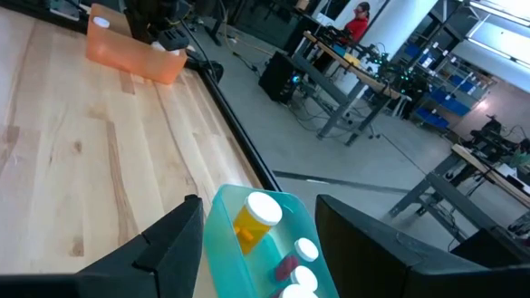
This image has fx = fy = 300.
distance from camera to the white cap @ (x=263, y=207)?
~0.339 meters

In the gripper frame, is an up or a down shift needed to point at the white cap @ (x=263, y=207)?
down

